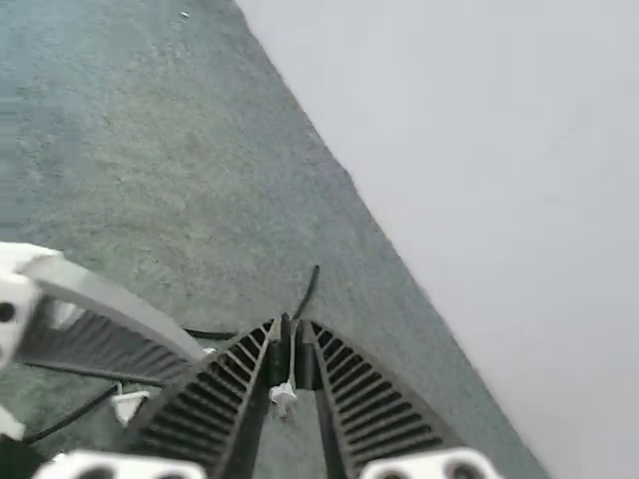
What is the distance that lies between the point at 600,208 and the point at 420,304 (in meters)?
0.213

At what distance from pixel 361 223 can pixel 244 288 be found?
0.187 meters

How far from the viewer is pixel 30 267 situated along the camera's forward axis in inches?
4.73

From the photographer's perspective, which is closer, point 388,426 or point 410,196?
point 388,426

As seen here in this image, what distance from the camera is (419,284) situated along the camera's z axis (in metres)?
0.540

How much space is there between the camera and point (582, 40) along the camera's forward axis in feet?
1.223

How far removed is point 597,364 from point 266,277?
1.040 ft

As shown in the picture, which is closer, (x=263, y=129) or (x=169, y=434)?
(x=169, y=434)

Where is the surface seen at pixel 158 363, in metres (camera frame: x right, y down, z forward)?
(-0.051, 0.037, 0.134)

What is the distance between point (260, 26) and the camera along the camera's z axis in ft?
2.137

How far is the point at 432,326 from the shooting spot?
51.4cm

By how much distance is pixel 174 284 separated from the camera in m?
0.390

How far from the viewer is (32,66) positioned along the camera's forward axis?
43.7 centimetres

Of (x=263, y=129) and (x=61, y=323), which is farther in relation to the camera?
(x=263, y=129)

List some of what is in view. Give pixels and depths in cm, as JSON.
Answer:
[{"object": "thin white plug", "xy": [284, 397], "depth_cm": 37.2}]

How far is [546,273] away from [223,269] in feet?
0.999

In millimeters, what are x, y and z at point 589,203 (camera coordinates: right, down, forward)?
(226, -32, 391)

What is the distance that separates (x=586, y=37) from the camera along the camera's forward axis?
1.214ft
